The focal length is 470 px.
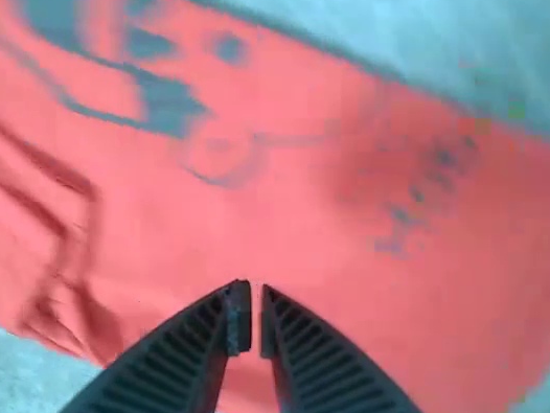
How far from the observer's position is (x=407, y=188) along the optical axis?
172 mm

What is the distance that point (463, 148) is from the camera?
0.167m

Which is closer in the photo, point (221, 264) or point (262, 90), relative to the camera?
point (262, 90)

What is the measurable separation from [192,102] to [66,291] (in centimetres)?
9.2

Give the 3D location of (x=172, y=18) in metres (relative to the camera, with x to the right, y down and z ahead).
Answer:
(-0.033, -0.060, 0.154)

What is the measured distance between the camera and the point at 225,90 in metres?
0.161

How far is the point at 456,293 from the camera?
0.610 ft

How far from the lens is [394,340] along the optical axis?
19.4cm

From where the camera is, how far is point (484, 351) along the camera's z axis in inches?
7.66

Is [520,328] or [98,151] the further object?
[520,328]

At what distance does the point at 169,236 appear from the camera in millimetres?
180

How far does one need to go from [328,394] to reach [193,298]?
110 millimetres

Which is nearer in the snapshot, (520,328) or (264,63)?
(264,63)

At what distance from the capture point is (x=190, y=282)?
0.186 m

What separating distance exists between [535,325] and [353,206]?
0.093m

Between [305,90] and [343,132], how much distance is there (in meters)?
0.020

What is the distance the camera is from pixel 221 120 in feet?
0.540

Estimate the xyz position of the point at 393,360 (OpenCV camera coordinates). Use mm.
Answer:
(50, 65, 197)

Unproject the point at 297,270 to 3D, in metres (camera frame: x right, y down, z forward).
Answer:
(0.009, 0.025, 0.183)

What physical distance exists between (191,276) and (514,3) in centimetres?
14.7
